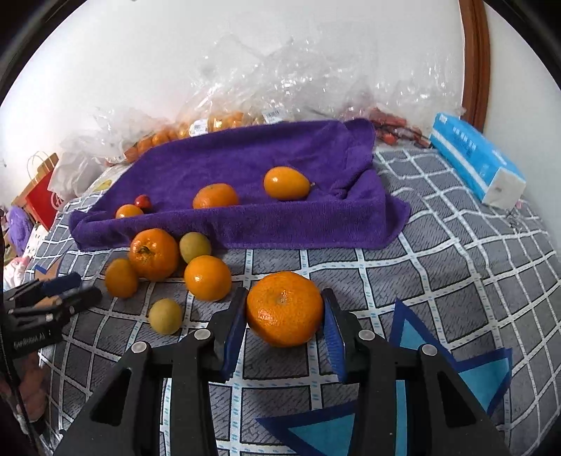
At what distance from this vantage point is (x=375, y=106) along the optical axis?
31.2 centimetres

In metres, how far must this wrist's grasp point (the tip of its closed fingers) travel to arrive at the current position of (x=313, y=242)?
0.051

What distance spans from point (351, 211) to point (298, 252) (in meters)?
0.051

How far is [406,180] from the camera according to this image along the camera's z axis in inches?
8.65

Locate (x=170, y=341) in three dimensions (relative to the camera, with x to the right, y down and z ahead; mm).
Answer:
(-77, 69, 119)

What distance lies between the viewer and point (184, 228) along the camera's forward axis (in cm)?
16.0

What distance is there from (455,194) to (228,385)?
0.268m

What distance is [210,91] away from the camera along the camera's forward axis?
1.145ft

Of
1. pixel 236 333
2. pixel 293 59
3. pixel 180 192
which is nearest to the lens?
pixel 236 333

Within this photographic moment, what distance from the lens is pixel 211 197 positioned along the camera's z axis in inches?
6.79

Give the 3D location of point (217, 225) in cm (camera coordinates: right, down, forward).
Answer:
(-5.1, -1.0, 15.9)

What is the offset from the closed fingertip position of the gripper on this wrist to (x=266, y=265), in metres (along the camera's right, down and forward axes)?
(-0.015, -0.017, 0.032)

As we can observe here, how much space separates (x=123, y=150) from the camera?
0.346 meters

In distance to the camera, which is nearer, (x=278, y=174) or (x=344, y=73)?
(x=278, y=174)

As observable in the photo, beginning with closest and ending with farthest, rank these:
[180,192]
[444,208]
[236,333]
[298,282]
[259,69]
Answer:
[236,333] < [298,282] < [444,208] < [180,192] < [259,69]

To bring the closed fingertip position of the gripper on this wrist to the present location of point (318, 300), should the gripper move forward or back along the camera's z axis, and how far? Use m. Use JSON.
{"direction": "back", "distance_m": 0.030}

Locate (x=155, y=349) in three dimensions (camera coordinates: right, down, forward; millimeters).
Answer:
(-50, 43, 65)

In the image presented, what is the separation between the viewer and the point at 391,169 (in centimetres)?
23.6

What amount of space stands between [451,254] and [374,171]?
9.8cm

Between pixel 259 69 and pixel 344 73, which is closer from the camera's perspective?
pixel 344 73

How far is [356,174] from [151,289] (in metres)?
0.203

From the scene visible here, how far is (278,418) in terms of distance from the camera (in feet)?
0.267

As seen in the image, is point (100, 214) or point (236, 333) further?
point (100, 214)

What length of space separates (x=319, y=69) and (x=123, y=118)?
0.389m

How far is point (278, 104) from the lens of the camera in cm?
32.4

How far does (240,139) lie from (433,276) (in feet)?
0.996

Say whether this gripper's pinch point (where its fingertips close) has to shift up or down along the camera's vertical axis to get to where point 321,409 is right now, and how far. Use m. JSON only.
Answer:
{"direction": "down", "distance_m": 0.050}
